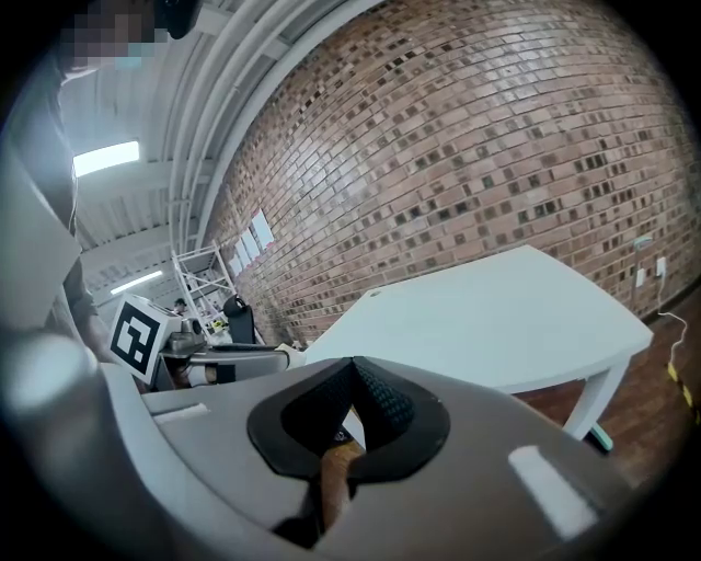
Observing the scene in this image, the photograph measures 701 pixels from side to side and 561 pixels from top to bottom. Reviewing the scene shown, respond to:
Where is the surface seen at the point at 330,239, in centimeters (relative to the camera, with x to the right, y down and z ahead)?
(-13.2, -22.4, 95.6)

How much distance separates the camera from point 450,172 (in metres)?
0.547

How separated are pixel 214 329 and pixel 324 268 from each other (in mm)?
2432

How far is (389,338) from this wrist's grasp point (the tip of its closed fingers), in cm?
34.1

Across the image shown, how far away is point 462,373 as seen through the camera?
0.214 metres

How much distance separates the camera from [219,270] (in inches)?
89.26

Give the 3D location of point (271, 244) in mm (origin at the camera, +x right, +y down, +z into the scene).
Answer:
(-672, -269, 1273)

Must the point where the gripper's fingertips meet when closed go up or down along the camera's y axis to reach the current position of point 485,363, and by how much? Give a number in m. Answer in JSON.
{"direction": "down", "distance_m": 0.083}

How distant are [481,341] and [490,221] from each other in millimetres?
544

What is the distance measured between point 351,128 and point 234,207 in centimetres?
142.2

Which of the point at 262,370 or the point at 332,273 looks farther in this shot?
the point at 332,273

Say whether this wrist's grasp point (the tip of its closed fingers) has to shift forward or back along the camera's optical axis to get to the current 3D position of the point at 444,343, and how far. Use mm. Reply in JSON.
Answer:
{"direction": "forward", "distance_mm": 193}

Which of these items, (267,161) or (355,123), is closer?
(355,123)

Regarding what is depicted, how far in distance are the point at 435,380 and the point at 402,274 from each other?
769mm

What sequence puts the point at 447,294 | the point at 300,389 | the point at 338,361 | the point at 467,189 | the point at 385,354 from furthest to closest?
the point at 467,189 > the point at 447,294 > the point at 385,354 > the point at 338,361 > the point at 300,389

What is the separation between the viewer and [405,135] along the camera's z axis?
0.570 meters

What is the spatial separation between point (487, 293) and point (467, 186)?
17.63 inches

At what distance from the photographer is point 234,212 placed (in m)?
1.447

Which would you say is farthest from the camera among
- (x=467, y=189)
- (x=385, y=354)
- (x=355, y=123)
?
(x=355, y=123)

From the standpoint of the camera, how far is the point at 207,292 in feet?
7.411

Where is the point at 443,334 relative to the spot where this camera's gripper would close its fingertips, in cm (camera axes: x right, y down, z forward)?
(20.5, 7.2, 21.9)

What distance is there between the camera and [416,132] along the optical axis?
1.784ft

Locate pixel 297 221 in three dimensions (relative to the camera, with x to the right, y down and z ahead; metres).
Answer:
(-0.367, -0.370, 1.041)

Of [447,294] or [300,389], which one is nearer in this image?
[300,389]

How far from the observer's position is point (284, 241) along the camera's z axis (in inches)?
46.19

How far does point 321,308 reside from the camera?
47.43 inches

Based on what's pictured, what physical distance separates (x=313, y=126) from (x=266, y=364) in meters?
1.142
